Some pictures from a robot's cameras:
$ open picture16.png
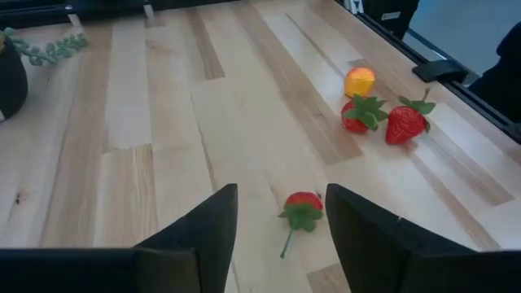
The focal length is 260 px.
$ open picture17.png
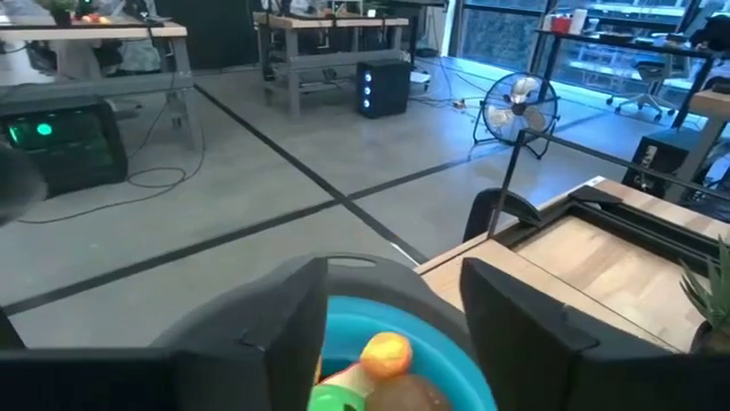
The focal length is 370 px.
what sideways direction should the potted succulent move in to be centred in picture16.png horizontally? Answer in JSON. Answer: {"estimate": "right"}
